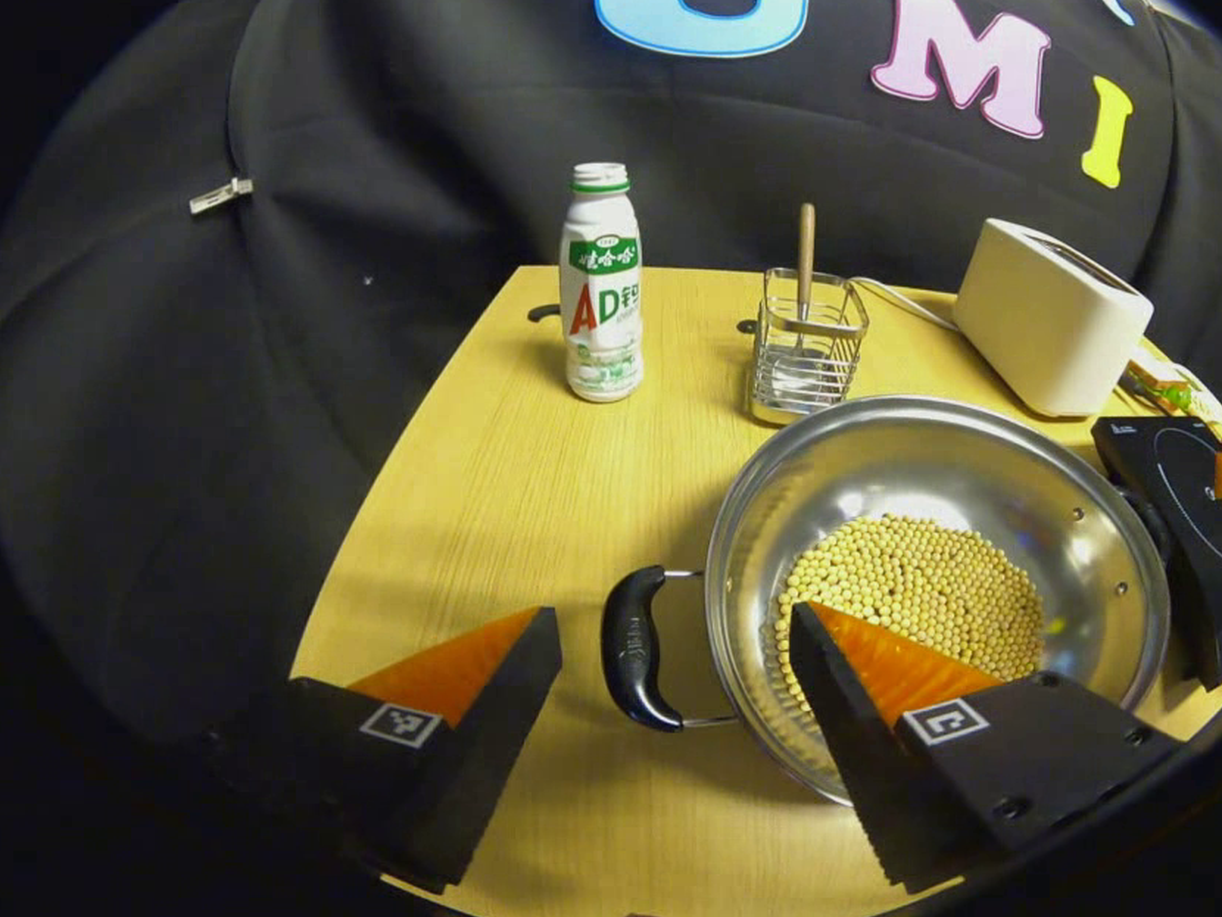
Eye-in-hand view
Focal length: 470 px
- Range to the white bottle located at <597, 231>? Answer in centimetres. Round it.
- Approximately 28cm.
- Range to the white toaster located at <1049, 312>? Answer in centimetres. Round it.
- Approximately 34cm.
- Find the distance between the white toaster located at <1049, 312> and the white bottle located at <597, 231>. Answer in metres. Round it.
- Approximately 0.42m.
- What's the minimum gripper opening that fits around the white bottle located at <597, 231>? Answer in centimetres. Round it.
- Approximately 5cm.
